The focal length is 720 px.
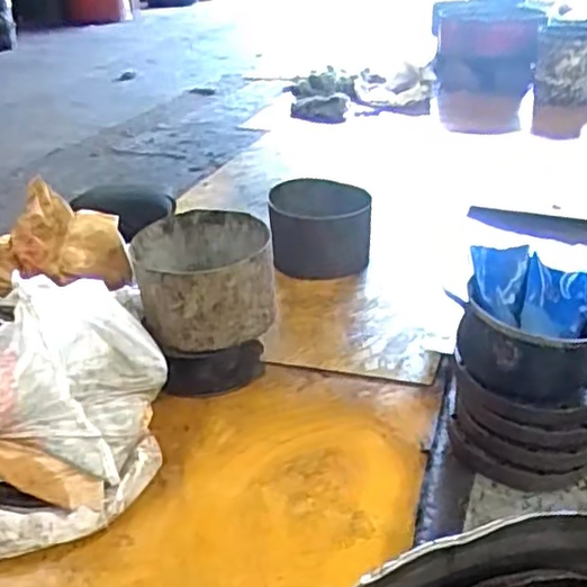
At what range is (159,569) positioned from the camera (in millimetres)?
1090

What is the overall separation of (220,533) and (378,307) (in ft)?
2.615

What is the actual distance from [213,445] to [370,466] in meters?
0.306

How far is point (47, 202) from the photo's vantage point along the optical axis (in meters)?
1.396

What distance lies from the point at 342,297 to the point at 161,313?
0.544 meters

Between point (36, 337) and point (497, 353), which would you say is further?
point (36, 337)

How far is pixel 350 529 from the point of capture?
1146mm

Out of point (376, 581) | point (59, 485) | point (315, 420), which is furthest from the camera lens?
point (315, 420)

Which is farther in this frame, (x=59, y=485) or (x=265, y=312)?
(x=265, y=312)

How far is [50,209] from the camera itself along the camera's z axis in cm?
140.9

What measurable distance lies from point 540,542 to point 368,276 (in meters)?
1.282

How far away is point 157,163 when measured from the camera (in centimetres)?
273.1

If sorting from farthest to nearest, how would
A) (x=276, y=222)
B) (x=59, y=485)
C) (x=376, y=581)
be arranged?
(x=276, y=222), (x=59, y=485), (x=376, y=581)

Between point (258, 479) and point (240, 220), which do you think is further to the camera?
point (240, 220)

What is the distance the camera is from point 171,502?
48.41 inches

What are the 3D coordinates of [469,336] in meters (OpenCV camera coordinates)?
(0.284, 0.070, 1.149)

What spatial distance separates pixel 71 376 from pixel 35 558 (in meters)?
0.305

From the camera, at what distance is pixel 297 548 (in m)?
1.134

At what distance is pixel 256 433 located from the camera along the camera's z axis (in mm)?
1391

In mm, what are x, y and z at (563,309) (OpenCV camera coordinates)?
(441, 27, 1157)

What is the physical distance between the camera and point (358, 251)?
185.0 cm

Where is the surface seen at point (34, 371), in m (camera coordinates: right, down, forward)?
(-0.440, 0.133, 1.222)

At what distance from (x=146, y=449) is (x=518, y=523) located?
815 mm
